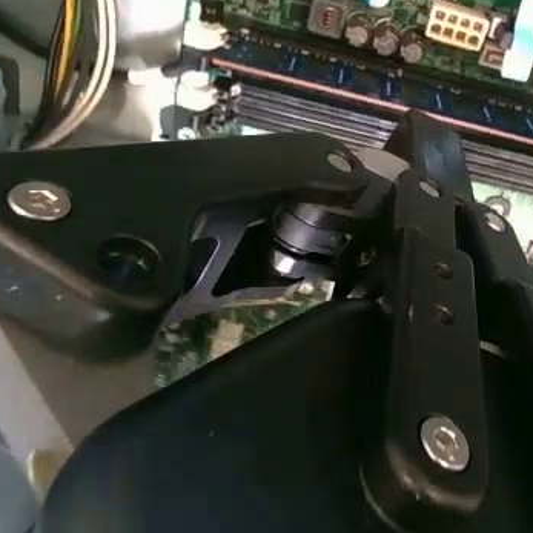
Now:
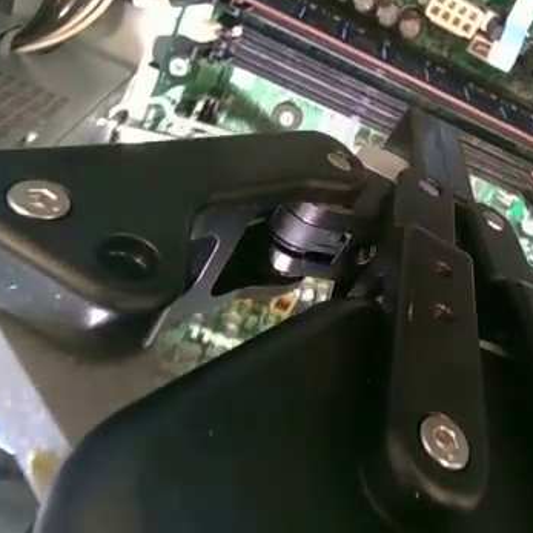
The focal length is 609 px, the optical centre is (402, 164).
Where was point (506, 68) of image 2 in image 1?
[524, 76]
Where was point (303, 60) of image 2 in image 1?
[309, 106]
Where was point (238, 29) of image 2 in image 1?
[236, 88]
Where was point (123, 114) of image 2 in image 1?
hidden
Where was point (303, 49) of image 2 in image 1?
[307, 95]
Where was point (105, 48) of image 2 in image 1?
[115, 129]
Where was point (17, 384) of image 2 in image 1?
on the gripper
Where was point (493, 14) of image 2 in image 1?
[500, 19]
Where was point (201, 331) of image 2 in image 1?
hidden
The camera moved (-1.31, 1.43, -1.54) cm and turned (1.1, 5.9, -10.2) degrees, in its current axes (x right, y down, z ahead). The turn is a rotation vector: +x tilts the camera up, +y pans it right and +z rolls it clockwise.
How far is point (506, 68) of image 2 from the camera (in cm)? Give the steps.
In image 1: (524, 76)
Lens distortion: small
Corrected for the turn = (524, 76) rotated by (-1.1, -5.9, 10.2) degrees = (472, 106)
Parallax in y = 106 − 68 = 38 px
Pixels from centre = 106 − 164 = -58 px
Depth = (focal length × move down − pixels from centre × move ahead) ÷ parallax = (609 × 1.43 − (-58) × (-1.54)) ÷ 38 = (870.87 − 89.32) ÷ 38 = 781.55 ÷ 38 = 20.6 cm
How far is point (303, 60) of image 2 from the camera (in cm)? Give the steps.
In image 1: (309, 106)
Lens distortion: small
Corrected for the turn = (309, 106) rotated by (-1.1, -5.9, 10.2) degrees = (255, 95)
Parallax in x = 255 − 303 = -48 px
Pixels from centre = 255 − 402 = -147 px
Depth = (focal length × move right − pixels from centre × move ahead) ÷ parallax = (609 × (-1.31) − (-147) × (-1.54)) ÷ (-48) = (-797.79 − 226.38) ÷ (-48) = -1024.17 ÷ (-48) = 21.3 cm
